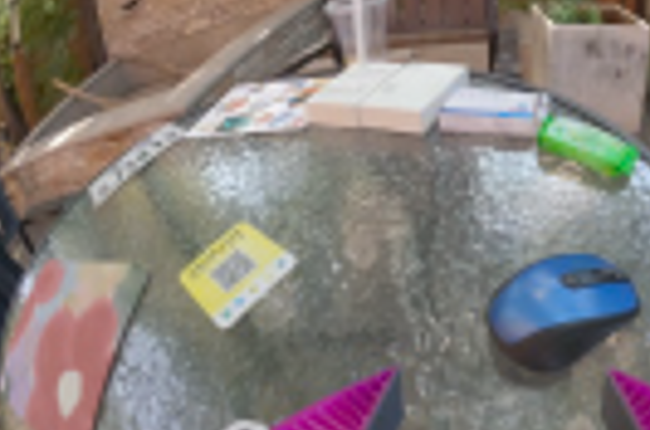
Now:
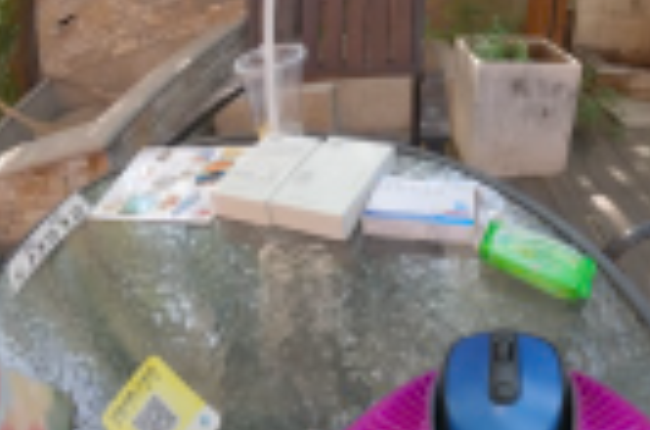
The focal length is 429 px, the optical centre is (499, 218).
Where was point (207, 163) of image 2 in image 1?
[299, 90]
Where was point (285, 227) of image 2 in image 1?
[371, 127]
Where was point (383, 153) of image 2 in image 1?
[457, 72]
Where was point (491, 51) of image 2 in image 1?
[564, 15]
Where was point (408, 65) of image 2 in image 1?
[483, 23]
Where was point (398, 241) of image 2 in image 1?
[468, 134]
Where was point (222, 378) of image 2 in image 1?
[305, 232]
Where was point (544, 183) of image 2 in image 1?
hidden
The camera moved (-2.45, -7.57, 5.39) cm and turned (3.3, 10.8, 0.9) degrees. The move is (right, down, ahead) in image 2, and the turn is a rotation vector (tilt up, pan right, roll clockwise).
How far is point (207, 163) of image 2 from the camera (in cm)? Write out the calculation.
In image 1: (299, 90)
Lens distortion: too large to triangulate
Depth ≈ 41.7 cm
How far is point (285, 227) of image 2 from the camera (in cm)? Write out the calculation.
In image 1: (371, 127)
Lens distortion: too large to triangulate
Depth ≈ 35.0 cm
